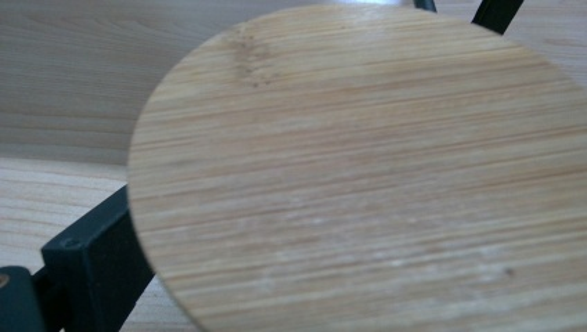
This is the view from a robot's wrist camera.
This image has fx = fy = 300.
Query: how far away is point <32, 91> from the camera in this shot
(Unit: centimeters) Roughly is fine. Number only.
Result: 24
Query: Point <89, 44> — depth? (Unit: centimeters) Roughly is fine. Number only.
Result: 28
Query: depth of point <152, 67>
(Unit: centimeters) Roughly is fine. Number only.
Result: 26
